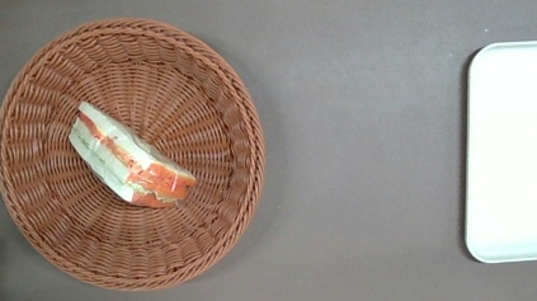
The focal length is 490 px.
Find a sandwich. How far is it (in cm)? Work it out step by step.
Location: (131, 155)
Edge pixels: (107, 185), (140, 139)
Apparent size = sqrt((140 - 107)^2 + (185 - 139)^2) = 57 px
Real size: about 5.6 cm
Distance from the camera = focal length * real size / apparent size = 490 * 5.6 / 57 = 48.1 cm
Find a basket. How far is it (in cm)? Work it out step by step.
Location: (53, 216)
Edge pixels: (129, 19), (129, 290)
Apparent size = 290 - 19 = 271 px
Real size: about 29.3 cm
Distance from the camera = focal length * real size / apparent size = 490 * 29.3 / 271 = 53.0 cm
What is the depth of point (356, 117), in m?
0.587
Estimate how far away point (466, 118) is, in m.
0.590
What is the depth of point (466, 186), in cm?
60.4
